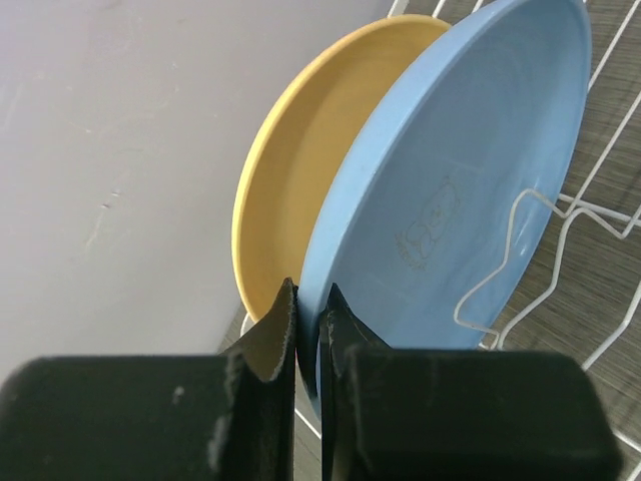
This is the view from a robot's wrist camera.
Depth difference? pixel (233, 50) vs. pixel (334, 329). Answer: 24.5 centimeters
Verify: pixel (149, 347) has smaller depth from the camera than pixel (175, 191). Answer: No
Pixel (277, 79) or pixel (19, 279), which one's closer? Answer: Pixel (19, 279)
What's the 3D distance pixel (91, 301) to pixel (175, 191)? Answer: 13.0 centimeters
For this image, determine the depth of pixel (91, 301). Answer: 36.8 centimeters
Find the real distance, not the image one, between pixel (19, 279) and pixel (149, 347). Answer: 15.5 centimeters
